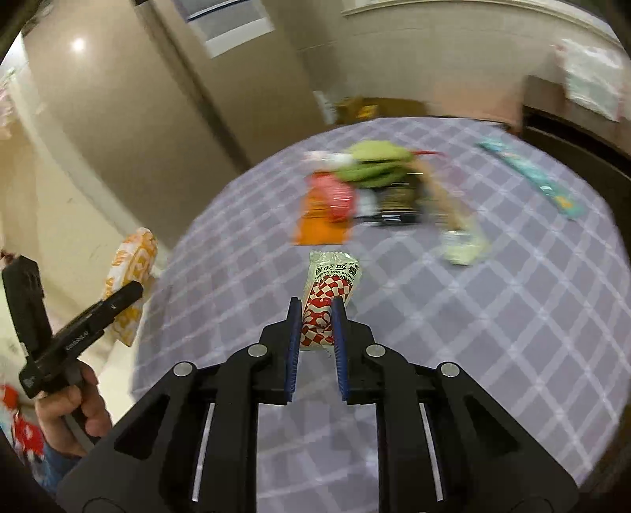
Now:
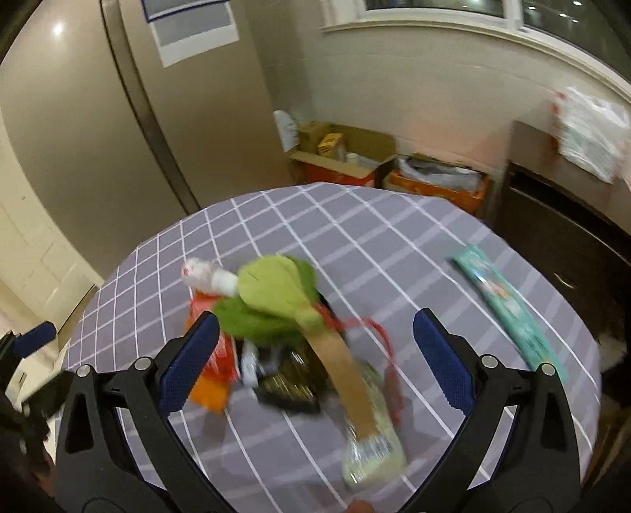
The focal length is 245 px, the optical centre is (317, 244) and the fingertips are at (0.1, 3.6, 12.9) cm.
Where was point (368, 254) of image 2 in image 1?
[424, 147]
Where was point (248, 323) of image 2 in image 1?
[365, 171]
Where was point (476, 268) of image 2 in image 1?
[496, 146]
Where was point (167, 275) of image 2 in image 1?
[274, 185]
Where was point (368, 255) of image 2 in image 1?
[424, 148]
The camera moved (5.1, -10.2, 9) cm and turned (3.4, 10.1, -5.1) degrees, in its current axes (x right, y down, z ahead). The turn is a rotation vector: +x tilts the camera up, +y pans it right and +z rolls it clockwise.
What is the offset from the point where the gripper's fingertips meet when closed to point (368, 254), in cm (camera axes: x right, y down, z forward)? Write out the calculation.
Match in image 1: (424, 147)
Lens distortion: too large to triangulate
Depth by eye ≈ 20.2 cm
Right of the camera = (x − centre x) × depth ÷ focal length = (368 − 317) × 20.2 ÷ 245 = 4.2 cm
Down from the camera = (y − centre y) × depth ÷ focal length = (254 − 244) × 20.2 ÷ 245 = 0.8 cm
From the fingertips = (right, down, depth) − fingertips = (4.2, 0.8, 20.2) − (0.1, 3.6, 12.9) = (4.1, -2.8, 7.3) cm
Between the fingers? no
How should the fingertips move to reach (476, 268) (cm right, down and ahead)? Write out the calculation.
Match in image 1: (496, 146)
Lens distortion: too large to triangulate
Depth by eye ≈ 16.1 cm
Right of the camera ≈ 12.5 cm
Down from the camera ≈ 1.9 cm
From the fingertips = (right, down, depth) − fingertips = (12.5, 1.9, 16.1) − (0.1, 3.6, 12.9) = (12.4, -1.7, 3.2) cm
Between the fingers? no
